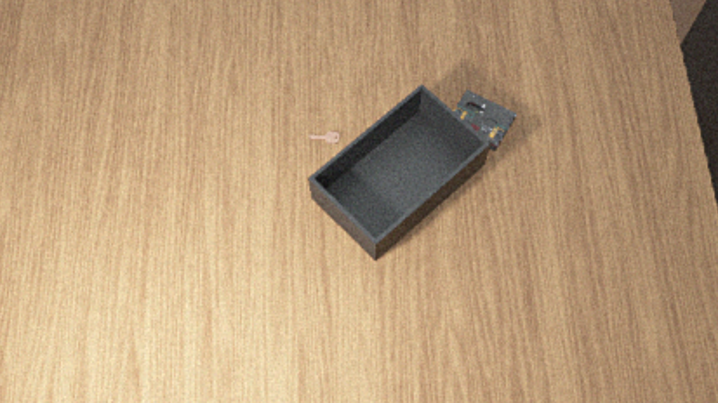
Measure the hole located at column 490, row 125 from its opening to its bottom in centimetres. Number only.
0.3
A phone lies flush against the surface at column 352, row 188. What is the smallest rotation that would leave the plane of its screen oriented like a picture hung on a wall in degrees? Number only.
90
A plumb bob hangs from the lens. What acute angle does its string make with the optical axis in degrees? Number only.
25
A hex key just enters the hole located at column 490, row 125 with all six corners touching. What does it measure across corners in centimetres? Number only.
2.0
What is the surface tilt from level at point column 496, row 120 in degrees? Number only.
6
